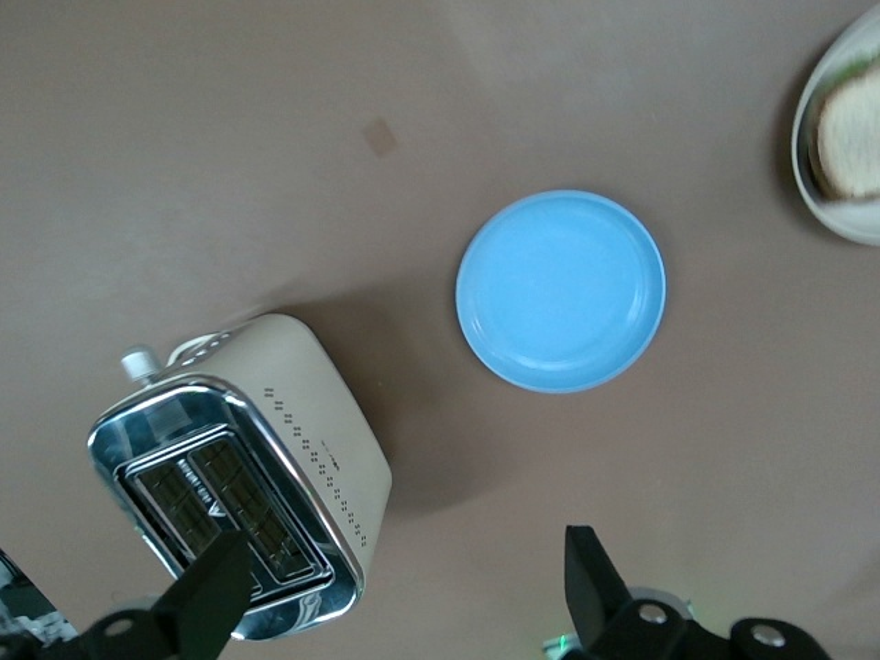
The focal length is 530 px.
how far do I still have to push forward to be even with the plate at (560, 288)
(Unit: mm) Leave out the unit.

367

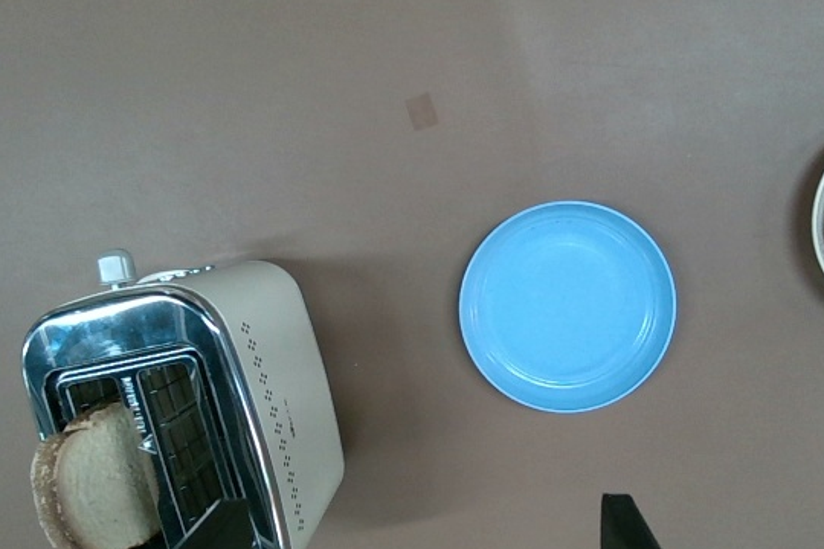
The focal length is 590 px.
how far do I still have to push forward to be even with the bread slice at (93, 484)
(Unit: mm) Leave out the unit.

216

